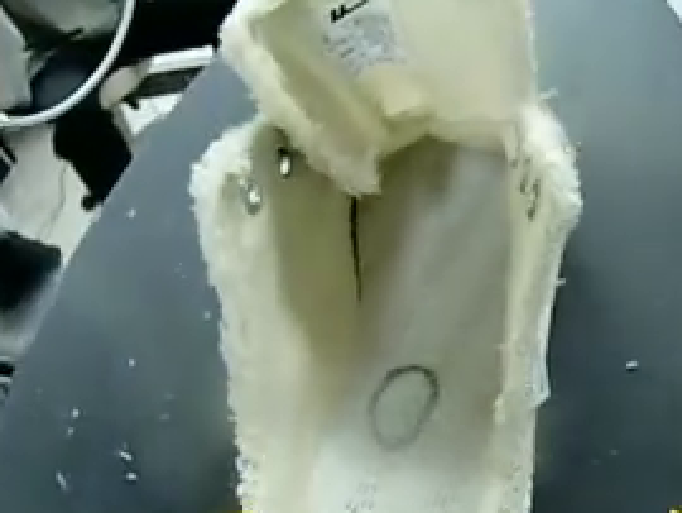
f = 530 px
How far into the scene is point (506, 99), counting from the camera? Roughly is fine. ~16 centimeters.
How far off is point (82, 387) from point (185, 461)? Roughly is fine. ~7 centimeters.
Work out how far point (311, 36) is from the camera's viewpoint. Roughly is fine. ~16 centimeters.
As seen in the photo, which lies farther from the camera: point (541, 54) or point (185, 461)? Point (541, 54).
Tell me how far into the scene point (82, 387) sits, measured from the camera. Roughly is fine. ~23 centimeters.
